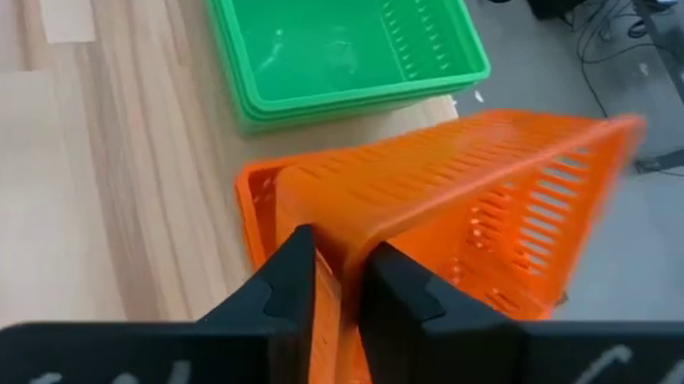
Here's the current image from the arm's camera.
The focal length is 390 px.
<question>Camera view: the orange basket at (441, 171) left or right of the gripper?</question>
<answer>right</answer>
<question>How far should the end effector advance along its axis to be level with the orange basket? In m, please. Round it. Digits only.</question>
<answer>0.02</answer>
